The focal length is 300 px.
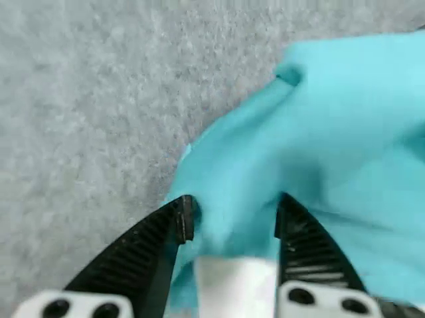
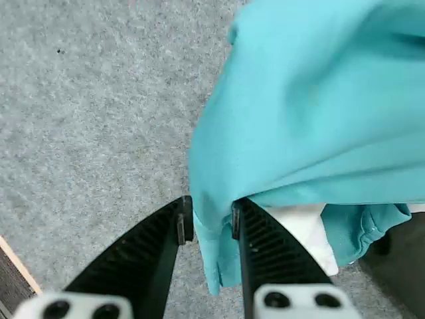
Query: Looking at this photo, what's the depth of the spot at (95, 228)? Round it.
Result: approximately 0.22 meters
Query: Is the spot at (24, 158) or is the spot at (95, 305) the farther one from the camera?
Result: the spot at (24, 158)
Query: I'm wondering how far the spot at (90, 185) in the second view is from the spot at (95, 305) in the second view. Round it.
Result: approximately 0.15 meters
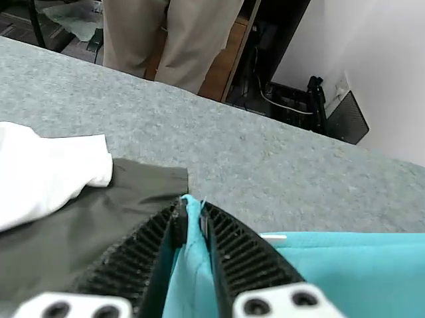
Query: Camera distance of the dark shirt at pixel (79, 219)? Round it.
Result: approximately 0.34 meters
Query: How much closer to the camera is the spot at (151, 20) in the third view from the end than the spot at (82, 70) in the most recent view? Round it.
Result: 0.34 meters
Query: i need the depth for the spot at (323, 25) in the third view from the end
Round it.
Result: approximately 0.18 meters
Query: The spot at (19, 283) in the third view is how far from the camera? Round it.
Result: approximately 0.29 meters
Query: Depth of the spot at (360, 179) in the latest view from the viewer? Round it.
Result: approximately 0.44 meters
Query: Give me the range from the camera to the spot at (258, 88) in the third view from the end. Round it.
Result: approximately 0.18 meters
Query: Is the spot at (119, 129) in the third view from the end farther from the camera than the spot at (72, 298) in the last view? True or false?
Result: true
